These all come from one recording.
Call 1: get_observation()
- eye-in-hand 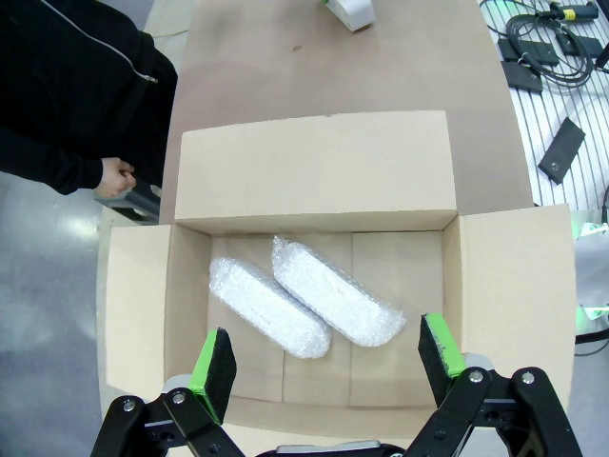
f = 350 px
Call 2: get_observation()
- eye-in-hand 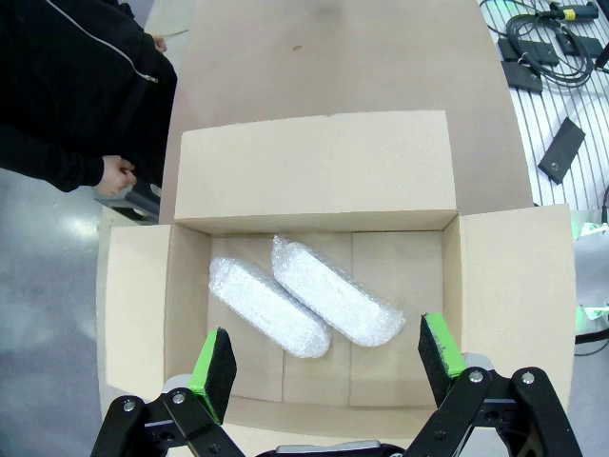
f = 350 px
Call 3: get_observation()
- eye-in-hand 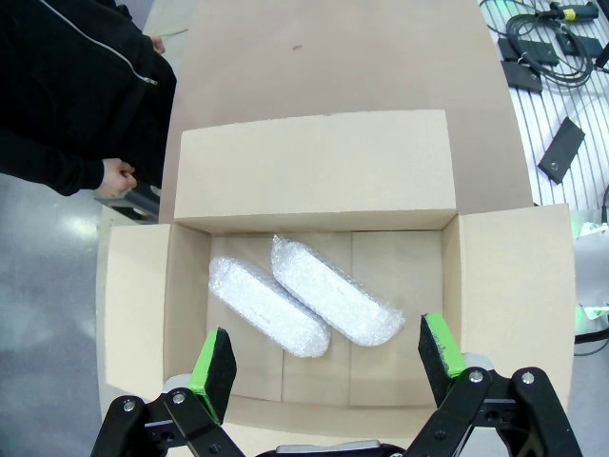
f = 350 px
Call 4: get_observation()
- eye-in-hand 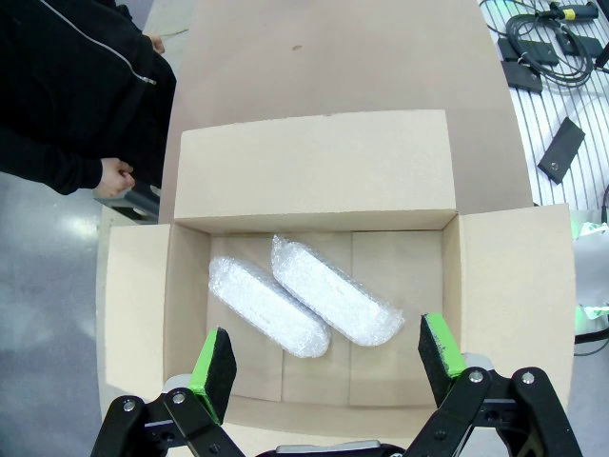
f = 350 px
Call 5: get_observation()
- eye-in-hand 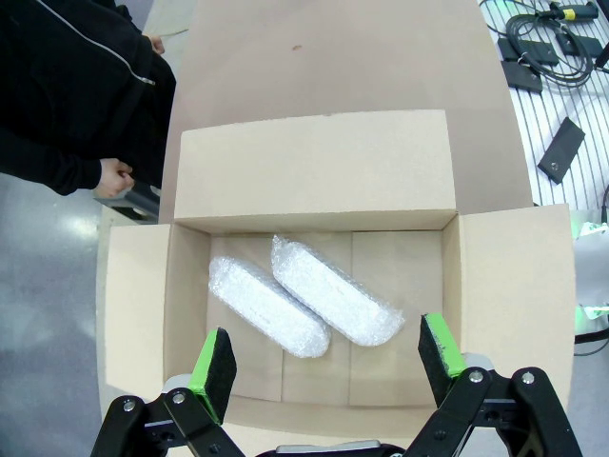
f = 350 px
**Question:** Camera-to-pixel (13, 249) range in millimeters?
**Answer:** Roughly 1891mm.

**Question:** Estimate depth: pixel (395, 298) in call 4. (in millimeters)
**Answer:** Roughly 445mm.

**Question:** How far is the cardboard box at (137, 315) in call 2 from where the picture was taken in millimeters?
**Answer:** Roughly 415mm.

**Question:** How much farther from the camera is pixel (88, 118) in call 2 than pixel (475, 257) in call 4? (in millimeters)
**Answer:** 208mm.

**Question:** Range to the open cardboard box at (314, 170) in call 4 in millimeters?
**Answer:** Roughly 391mm.

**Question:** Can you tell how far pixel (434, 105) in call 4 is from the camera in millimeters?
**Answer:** Roughly 485mm.

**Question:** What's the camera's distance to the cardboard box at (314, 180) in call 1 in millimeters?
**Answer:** Roughly 390mm.

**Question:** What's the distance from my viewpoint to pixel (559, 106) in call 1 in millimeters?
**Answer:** Roughly 570mm.

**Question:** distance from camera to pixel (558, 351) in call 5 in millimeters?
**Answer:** Roughly 269mm.

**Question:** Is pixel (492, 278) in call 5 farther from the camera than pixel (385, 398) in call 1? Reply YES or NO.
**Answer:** NO.

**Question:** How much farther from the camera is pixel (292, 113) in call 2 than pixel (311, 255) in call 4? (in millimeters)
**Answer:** 123mm.

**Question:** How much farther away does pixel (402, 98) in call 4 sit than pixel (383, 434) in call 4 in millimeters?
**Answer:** Roughly 162mm.

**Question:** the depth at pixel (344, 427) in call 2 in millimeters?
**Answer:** Roughly 364mm.

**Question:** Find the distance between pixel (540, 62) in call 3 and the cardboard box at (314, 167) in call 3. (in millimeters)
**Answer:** Roughly 643mm.

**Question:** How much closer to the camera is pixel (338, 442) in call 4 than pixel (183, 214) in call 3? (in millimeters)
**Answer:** 86mm.

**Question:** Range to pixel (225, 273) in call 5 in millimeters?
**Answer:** Roughly 422mm.

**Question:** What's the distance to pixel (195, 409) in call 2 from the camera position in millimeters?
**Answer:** Roughly 87mm.

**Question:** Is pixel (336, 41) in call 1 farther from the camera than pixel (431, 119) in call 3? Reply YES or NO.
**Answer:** YES.

